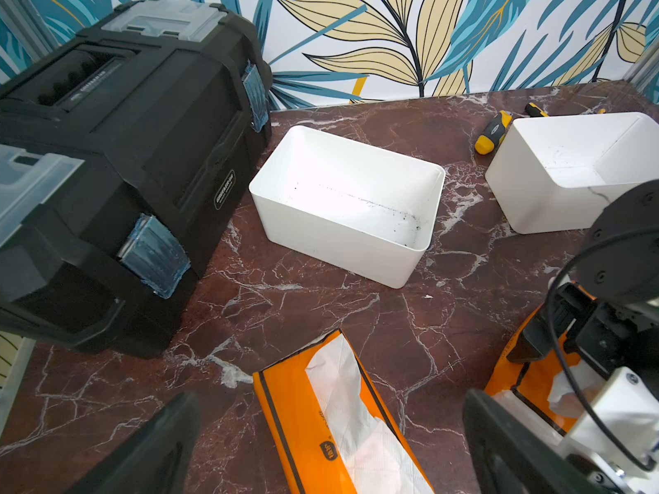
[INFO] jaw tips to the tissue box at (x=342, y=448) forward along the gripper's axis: 5.7 centimeters
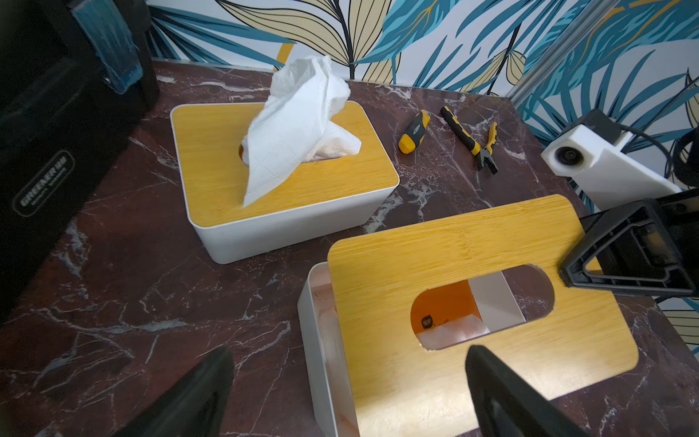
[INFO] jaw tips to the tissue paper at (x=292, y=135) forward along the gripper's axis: 12.2 centimeters
